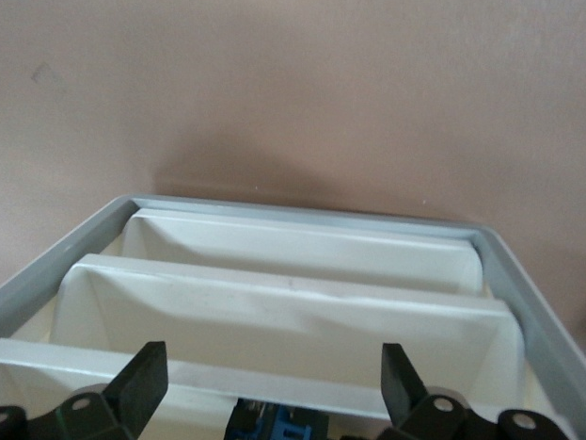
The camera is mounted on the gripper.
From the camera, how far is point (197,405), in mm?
186 millimeters

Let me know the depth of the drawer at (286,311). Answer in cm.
20.5 centimeters

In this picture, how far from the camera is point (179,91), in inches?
10.1 inches

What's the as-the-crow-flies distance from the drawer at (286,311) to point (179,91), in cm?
16.8 centimeters

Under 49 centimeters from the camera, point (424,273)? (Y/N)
Y

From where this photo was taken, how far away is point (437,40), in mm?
215 millimeters

